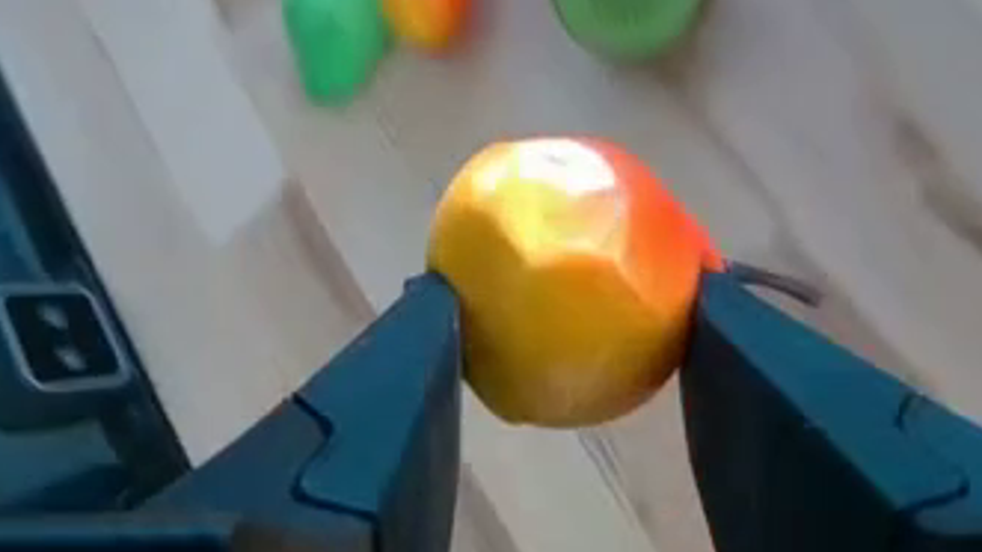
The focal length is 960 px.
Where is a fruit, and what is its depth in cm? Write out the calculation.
Pixel: (574, 250)
Edges: (535, 140), (623, 411)
Span in the image = √((623 − 535)² + (411 − 140)²) = 285 px
True span ≈ 2.9 cm
Distance = focal length × true span ÷ span in the image = 960 × 2.9 ÷ 285 = 9.8 cm
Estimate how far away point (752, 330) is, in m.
0.09
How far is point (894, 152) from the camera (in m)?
0.28
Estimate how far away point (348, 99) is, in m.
0.35
